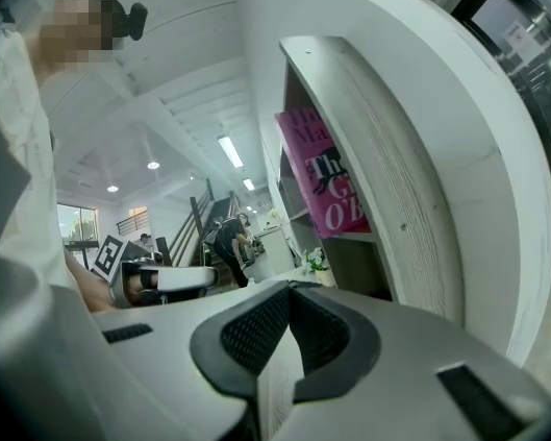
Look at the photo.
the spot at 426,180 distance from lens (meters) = 0.143
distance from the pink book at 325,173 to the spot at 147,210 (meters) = 4.115
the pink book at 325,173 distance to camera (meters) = 0.244
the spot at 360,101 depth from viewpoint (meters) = 0.150
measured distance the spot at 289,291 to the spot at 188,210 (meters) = 4.974
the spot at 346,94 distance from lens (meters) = 0.151
